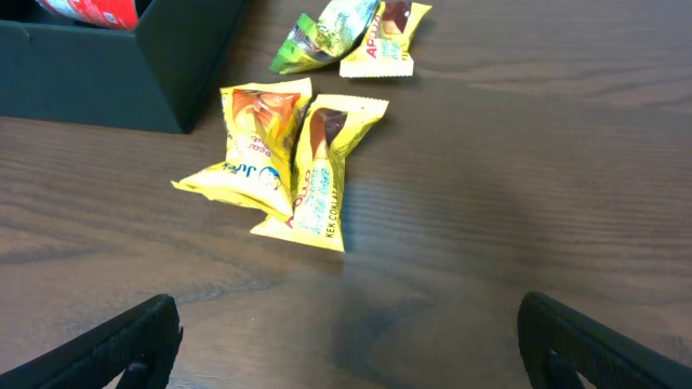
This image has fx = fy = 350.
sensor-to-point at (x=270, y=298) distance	18.8 centimetres
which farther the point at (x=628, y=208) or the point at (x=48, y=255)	the point at (x=628, y=208)
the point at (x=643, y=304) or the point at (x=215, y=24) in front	the point at (x=643, y=304)
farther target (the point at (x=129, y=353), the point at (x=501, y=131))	the point at (x=501, y=131)
